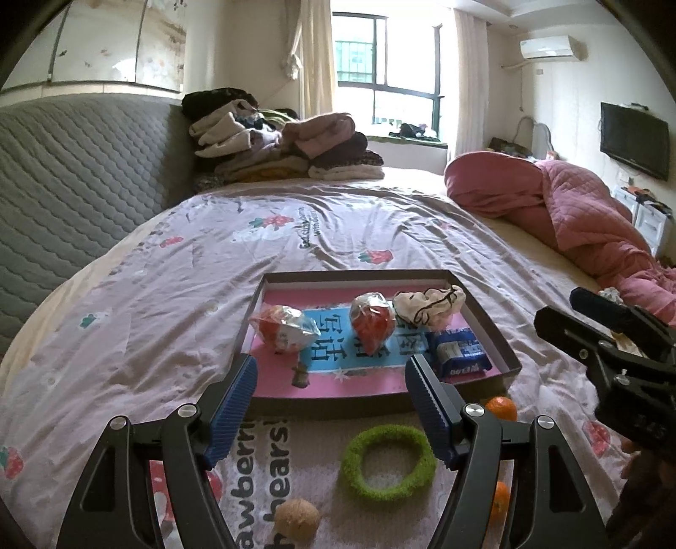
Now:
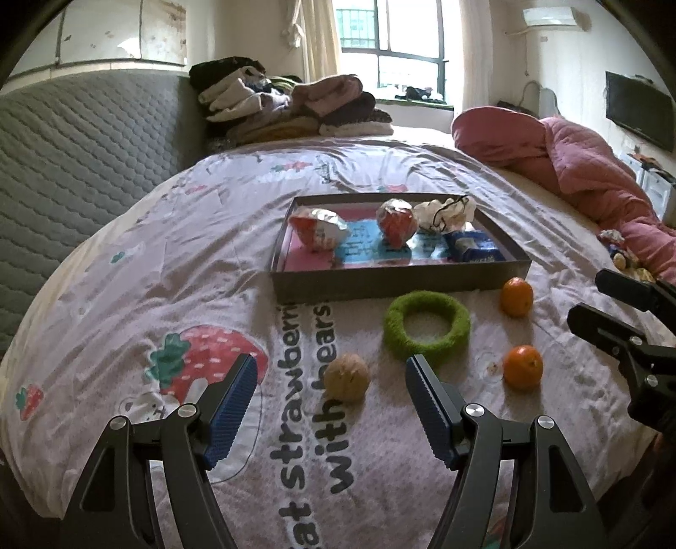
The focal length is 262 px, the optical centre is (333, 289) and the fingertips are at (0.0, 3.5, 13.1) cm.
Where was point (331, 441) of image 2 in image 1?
out of view
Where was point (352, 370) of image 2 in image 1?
[299, 519]
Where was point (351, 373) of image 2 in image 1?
[298, 522]
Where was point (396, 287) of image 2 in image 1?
[361, 413]
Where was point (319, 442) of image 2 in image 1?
out of view
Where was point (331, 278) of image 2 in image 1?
[288, 404]
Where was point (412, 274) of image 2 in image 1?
[379, 400]
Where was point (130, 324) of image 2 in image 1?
[94, 413]
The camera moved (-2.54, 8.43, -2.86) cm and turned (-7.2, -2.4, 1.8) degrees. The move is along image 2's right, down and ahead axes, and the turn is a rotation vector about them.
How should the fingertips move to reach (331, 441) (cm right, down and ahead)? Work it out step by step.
Match in image 1: out of view, so can't triangulate
Depth ≈ 15.3 cm
Right of the camera ≈ -0.2 cm
Down from the camera ≈ 10.2 cm
Offset = (right, down, depth) - fingertips = (-0.2, 10.2, 15.3) - (0.0, 3.5, 13.1) = (-0.2, 6.7, 2.2) cm
Between the fingers? no
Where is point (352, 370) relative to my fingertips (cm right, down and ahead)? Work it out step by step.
Match in image 1: (299, 519)
Lens distortion: too large to triangulate
Depth ≈ 17.2 cm
Right of the camera ≈ 1.2 cm
Down from the camera ≈ 5.5 cm
Offset = (right, down, depth) - fingertips = (1.2, 5.5, 17.2) - (0.0, 3.5, 13.1) = (1.2, 2.0, 4.1) cm
Between the fingers? no
